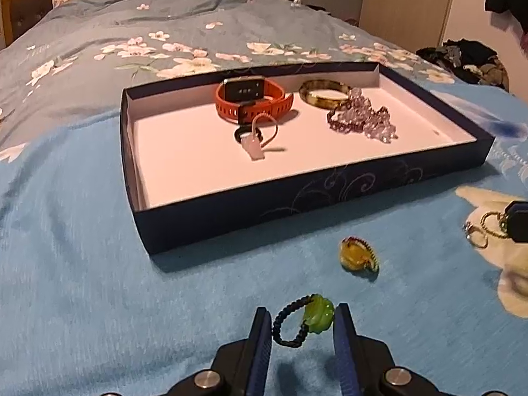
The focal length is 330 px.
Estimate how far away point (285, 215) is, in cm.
20.1
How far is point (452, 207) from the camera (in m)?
0.228
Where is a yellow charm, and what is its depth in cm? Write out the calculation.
Position in the image: (358, 256)
Endpoints: (358, 272), (361, 238)
Apparent span = sqrt((361 - 358)**2 + (272 - 238)**2) = 34 px
Physical span ~ 1.9 cm
Depth = focal length * physical span / apparent span = 330 * 1.9 / 34 = 18.4 cm
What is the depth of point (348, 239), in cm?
18.2
